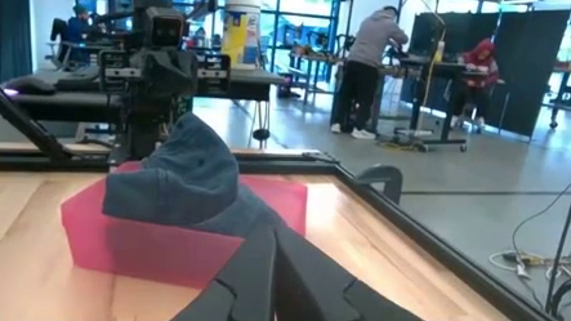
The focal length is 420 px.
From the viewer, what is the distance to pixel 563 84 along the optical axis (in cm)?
525.2

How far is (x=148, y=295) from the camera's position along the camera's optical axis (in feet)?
1.283

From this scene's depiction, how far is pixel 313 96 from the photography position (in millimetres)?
5675

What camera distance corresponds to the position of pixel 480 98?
5.187 m

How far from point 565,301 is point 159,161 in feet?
7.392

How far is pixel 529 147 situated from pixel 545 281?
347.6 centimetres

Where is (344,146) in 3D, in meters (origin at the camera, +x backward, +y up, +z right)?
(-4.485, 0.146, 0.604)

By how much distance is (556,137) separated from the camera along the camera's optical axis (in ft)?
18.322

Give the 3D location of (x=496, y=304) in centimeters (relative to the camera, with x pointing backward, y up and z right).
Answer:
(-46.1, -15.2, 22.0)

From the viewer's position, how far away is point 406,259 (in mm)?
541

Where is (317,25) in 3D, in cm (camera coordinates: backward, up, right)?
(-538.6, 169.9, 38.8)

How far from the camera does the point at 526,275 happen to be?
2.327 metres

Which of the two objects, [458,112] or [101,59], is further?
[458,112]

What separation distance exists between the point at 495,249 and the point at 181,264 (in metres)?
2.560

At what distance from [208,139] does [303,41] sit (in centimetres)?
506.1

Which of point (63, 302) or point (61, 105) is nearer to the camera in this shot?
point (63, 302)

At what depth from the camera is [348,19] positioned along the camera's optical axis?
5.284m

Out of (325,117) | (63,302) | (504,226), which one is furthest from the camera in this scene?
(325,117)

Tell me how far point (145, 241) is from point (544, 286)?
2.396 meters

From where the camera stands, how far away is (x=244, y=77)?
112.0cm

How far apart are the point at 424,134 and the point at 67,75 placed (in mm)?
4305

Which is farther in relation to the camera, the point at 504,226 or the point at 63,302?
the point at 504,226

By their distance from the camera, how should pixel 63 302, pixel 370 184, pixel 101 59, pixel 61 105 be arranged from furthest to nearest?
pixel 61 105 > pixel 370 184 > pixel 101 59 > pixel 63 302
